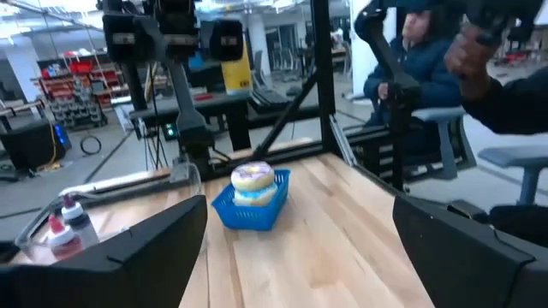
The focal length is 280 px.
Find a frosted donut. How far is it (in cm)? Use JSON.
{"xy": [252, 176], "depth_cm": 49.7}
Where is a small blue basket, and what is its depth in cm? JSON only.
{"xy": [241, 217], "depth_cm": 48.7}
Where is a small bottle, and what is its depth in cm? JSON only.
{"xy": [63, 239], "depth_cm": 38.3}
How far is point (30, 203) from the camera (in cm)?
274.8
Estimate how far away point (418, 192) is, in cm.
195.7
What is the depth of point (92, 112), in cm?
474.9
